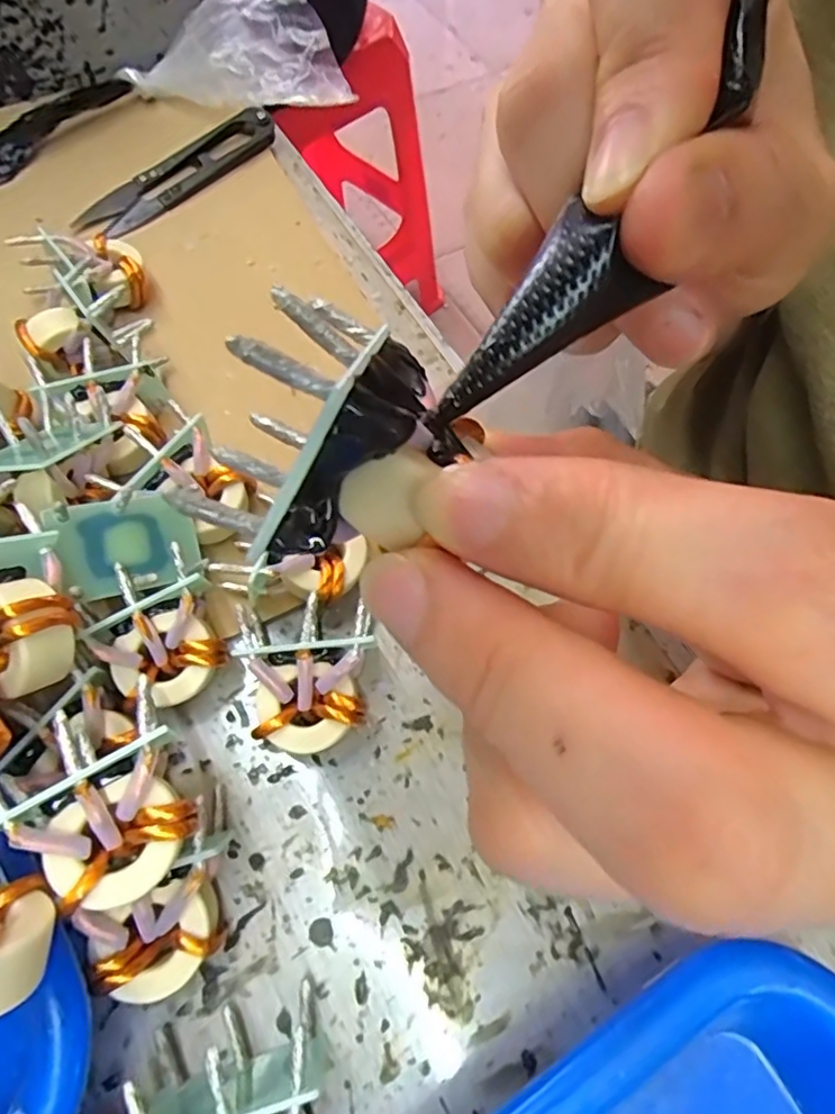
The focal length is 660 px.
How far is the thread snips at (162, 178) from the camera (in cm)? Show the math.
Endpoints: (77, 233), (271, 115)
Actual size ≈ 10.3 cm
Size in pixels = √((271 - 77)² + (233 - 115)²) = 227 px
Distance = focal length · actual size / size in pixels = 660 · 10.3 / 227 = 29.9 cm
